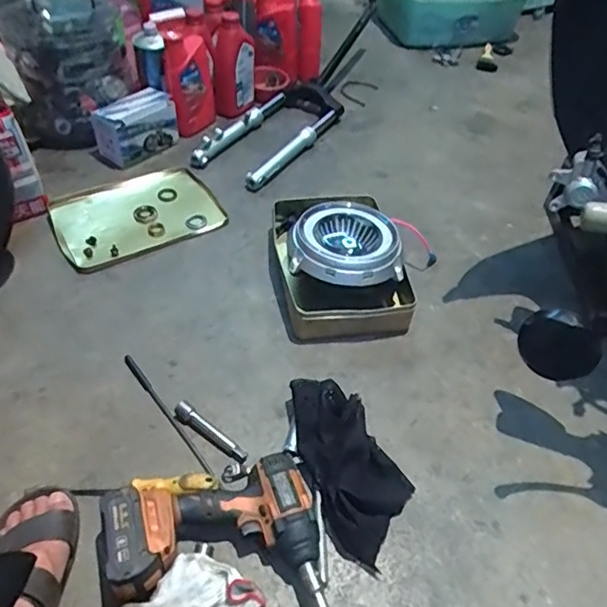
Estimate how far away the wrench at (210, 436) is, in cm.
76.0
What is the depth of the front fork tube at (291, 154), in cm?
122.7
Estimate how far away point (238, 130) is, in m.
1.22
